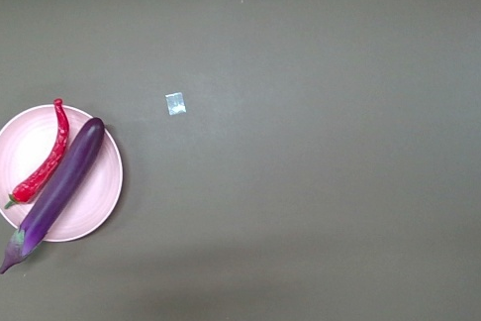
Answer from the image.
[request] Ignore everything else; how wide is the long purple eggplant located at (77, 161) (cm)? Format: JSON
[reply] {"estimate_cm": 3.5}
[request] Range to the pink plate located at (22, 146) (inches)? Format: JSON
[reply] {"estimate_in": 22.5}
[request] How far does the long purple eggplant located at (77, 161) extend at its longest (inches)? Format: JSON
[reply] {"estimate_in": 9.5}
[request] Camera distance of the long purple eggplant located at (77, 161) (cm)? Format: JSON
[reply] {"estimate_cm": 53.2}
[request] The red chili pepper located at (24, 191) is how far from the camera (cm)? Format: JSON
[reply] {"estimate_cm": 55.4}
